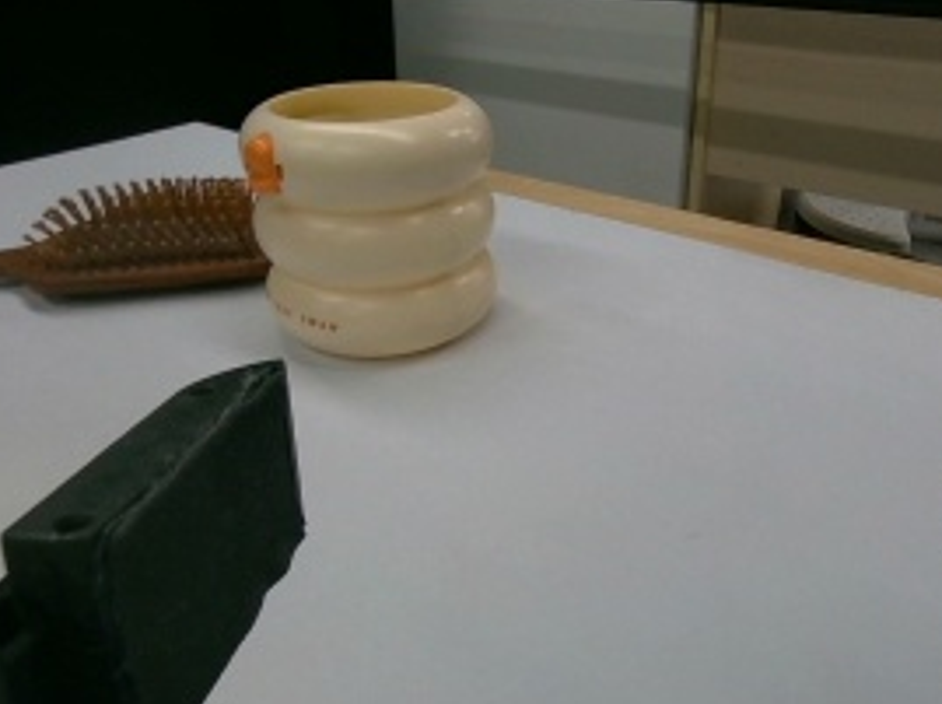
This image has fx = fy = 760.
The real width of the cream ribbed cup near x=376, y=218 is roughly 10 centimetres.
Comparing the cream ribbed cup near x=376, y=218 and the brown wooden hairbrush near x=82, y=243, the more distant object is the brown wooden hairbrush.
